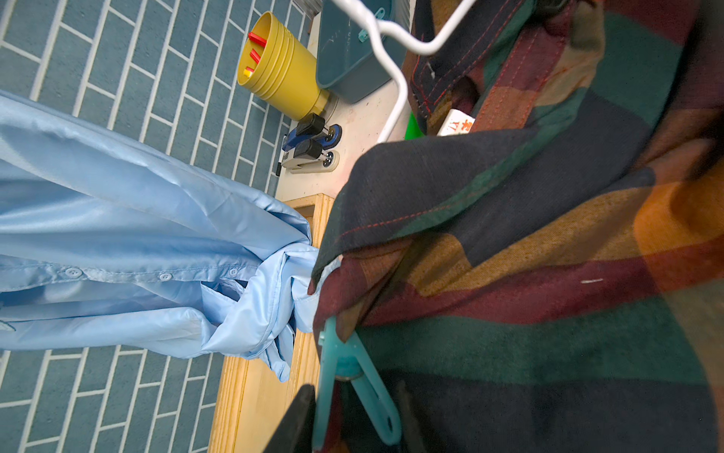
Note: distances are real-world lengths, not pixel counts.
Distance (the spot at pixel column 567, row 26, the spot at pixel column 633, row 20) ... 31 millimeters
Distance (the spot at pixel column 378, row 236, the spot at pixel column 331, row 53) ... 519 millimeters
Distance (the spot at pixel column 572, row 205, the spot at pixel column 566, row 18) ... 76 millimeters
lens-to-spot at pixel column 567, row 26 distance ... 113 millimeters
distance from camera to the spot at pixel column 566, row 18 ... 111 millimeters
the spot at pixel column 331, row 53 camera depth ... 483 millimeters
